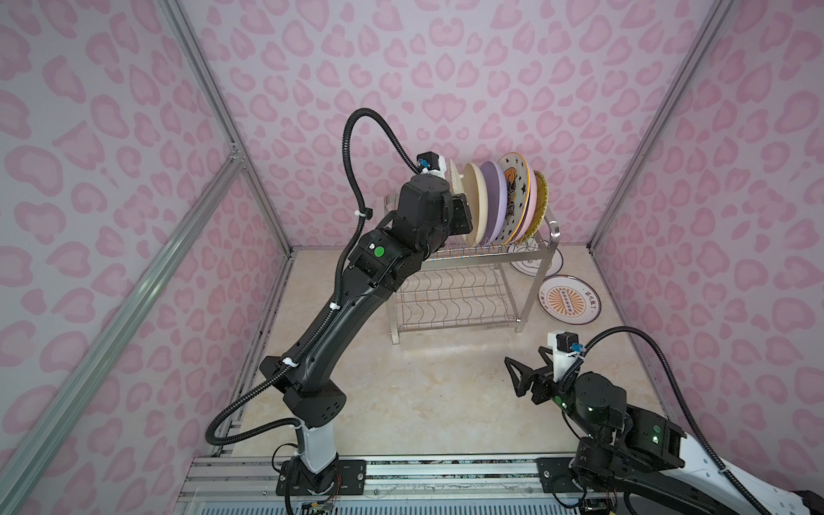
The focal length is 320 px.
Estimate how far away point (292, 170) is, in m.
1.01
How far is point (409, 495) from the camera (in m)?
0.73
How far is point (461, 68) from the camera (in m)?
0.82
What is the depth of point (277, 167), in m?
1.00
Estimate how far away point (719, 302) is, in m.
0.76
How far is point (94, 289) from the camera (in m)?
0.55
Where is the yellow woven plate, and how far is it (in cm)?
(545, 189), 70.1 cm
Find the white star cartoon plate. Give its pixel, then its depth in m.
(515, 164), 0.729 m
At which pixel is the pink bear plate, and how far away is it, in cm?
(533, 206), 67.7 cm
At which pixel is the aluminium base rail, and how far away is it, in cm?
(412, 484), 74.2 cm
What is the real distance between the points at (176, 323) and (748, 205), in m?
1.29
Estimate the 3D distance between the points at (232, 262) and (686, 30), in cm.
130.7
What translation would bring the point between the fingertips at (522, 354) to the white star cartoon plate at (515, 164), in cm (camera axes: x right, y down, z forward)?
-0.9, -42.5, 2.5
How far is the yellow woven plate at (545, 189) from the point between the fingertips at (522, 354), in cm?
36.5
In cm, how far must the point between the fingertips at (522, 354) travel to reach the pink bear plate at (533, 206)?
32.0
